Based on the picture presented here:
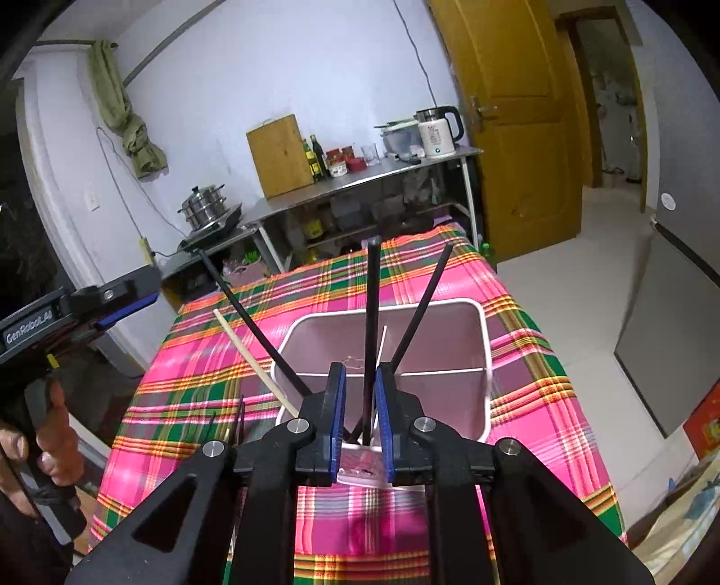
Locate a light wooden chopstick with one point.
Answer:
(252,360)

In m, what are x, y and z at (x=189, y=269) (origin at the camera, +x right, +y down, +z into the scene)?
(-0.985, -0.192, 1.414)

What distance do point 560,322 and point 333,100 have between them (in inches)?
65.40

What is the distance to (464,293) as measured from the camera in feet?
1.257

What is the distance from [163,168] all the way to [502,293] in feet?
6.350

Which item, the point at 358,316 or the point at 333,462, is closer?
the point at 333,462

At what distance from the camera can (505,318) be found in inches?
12.38

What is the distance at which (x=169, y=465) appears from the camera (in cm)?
28.9

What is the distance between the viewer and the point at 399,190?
1483 mm

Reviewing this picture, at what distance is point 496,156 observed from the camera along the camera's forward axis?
114.5 centimetres

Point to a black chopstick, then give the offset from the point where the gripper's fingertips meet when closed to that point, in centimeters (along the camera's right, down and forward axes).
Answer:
(372, 315), offset (0.5, -3.1, -1.9)

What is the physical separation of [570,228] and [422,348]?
1.930m

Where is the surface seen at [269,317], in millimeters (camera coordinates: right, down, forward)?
(-164, 28, 500)

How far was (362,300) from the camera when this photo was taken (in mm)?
460

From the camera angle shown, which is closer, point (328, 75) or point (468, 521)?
point (468, 521)

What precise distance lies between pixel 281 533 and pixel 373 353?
0.082 m

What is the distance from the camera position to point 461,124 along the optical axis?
998 millimetres

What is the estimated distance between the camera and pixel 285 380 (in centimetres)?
20.1

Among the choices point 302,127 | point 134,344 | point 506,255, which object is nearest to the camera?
point 134,344
